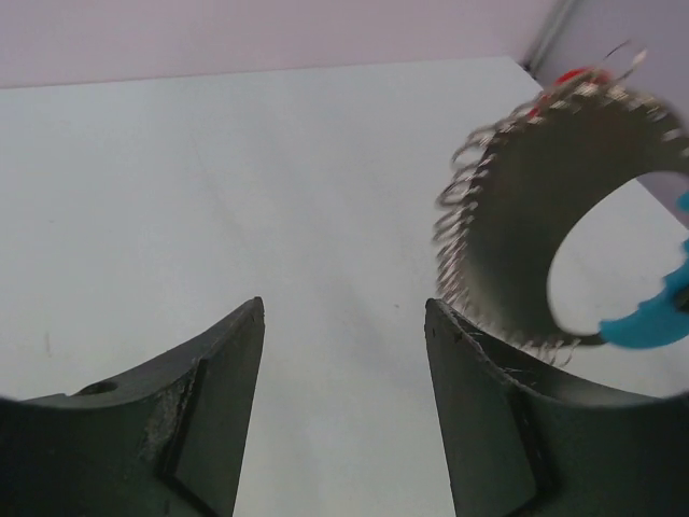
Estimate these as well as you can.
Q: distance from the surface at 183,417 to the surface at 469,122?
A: 71.4 centimeters
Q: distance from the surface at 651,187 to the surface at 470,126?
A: 35.5 centimeters
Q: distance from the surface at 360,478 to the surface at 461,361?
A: 29.8 centimeters
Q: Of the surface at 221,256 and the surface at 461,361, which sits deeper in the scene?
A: The surface at 221,256
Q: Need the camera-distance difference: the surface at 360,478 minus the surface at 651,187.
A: -38.6 centimeters
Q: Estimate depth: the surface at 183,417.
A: 7.9 centimeters
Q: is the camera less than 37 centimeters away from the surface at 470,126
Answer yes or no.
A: No
